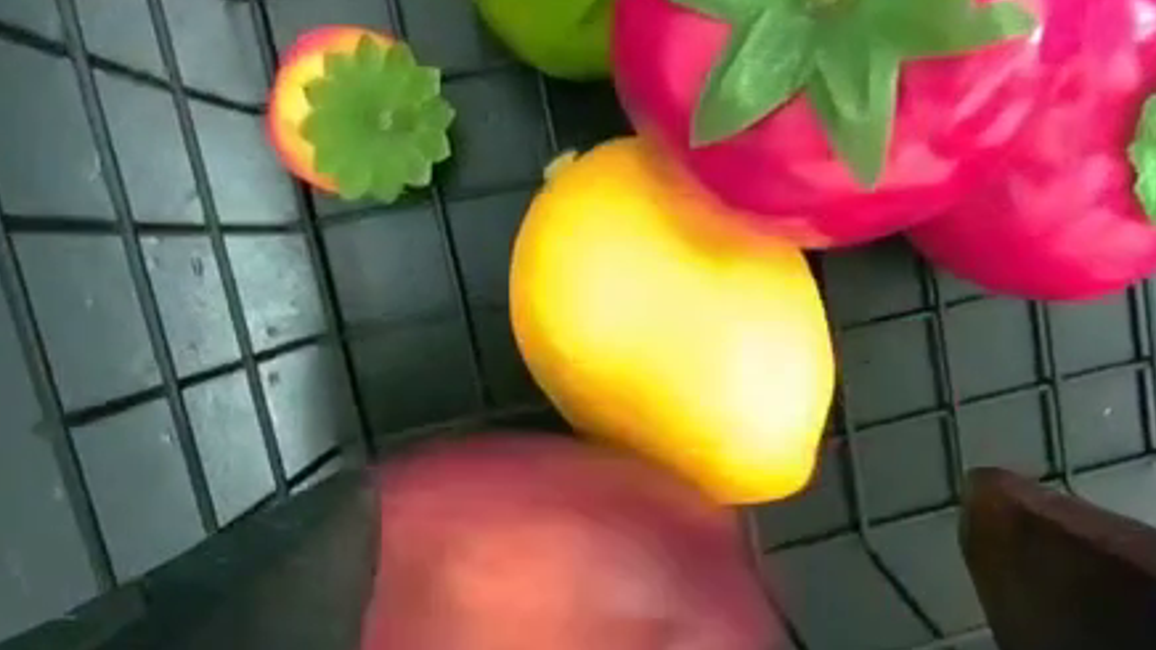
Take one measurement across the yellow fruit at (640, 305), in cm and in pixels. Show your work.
True size ≈ 6.9 cm
Edge pixels: (523, 223), (820, 432)
Size in pixels = √((820 - 523)² + (432 - 223)²) = 363 px
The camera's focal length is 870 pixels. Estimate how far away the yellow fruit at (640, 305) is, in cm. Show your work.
Distance = focal length × true size / size in pixels = 870 × 6.9 / 363 = 16.5 cm
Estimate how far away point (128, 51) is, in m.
0.186
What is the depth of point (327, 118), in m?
0.168
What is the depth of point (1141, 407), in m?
0.230
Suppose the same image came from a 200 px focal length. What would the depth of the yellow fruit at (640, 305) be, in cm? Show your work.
Distance = focal length × true size / size in pixels = 200 × 6.9 / 363 = 3.8 cm
